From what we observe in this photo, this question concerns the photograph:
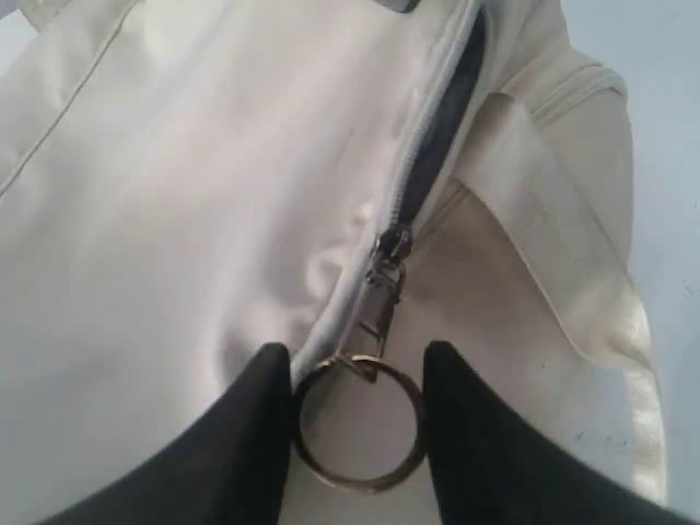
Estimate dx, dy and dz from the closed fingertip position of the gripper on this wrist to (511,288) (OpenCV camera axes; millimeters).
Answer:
(66, -11, 106)

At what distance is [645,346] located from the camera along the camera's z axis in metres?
0.23

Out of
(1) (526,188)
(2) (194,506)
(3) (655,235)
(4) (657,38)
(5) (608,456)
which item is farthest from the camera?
(4) (657,38)

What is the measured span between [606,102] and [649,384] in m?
0.12

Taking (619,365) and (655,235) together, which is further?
(655,235)

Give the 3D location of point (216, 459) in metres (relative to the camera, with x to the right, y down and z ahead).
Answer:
(-0.018, 0.030, 0.074)

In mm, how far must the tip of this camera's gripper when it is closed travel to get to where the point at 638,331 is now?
166

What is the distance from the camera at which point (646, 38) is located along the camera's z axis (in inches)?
15.86

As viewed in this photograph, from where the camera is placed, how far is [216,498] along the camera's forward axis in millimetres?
65

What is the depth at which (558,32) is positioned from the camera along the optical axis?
0.748ft

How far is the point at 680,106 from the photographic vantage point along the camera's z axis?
36.3cm

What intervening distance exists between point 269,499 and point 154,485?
0.02 meters

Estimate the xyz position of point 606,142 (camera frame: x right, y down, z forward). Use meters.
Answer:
(0.108, -0.040, 0.226)

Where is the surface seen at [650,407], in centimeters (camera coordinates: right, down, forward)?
(13.3, 7.4, 23.9)

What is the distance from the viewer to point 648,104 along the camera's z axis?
0.37 m

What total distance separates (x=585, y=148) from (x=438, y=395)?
16.4cm

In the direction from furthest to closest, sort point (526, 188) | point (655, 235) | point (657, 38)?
point (657, 38)
point (655, 235)
point (526, 188)

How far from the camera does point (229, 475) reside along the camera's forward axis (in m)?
0.07

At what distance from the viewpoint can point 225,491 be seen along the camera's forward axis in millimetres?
67

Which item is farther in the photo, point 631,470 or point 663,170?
point 663,170

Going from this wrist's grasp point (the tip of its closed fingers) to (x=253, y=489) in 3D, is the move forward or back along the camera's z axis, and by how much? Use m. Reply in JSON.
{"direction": "back", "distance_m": 0.053}

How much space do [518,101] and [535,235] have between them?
5.0cm

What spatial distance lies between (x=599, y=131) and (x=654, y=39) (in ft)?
0.78

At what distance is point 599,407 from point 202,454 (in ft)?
0.76

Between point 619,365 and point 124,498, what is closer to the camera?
point 124,498

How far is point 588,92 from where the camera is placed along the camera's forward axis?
220 mm

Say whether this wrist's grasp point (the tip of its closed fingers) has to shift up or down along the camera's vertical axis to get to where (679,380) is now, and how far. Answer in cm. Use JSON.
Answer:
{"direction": "down", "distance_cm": 3.8}
